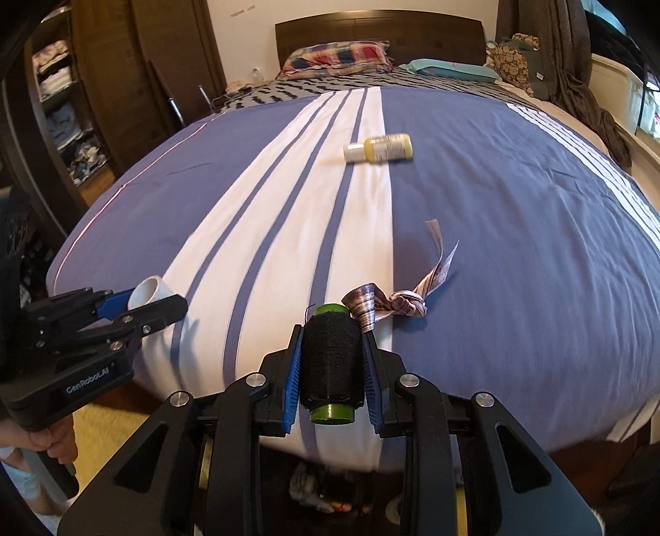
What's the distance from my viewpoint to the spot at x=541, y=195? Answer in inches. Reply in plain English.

Relative to the camera, the spot at x=541, y=195 sits at a depth of 8 in.

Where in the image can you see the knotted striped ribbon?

x=406, y=305

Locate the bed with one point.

x=350, y=440

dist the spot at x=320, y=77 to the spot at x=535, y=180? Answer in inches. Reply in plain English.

A string stretched from the spot at x=320, y=77 to the spot at x=535, y=180 would measure 54 in.

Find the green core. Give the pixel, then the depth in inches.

x=331, y=364, 4 in

